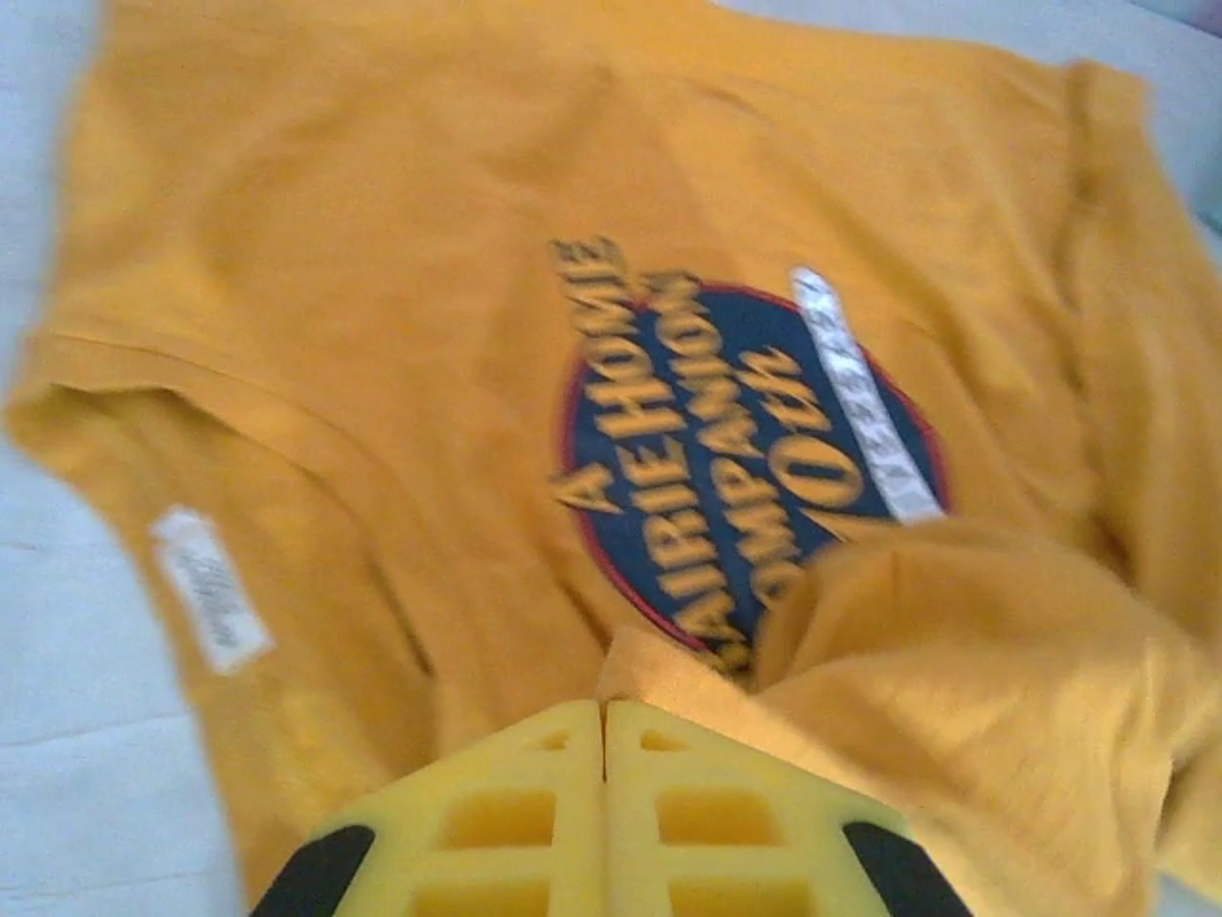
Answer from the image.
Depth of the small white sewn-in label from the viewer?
~20.9 cm

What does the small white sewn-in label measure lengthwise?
~4.9 cm

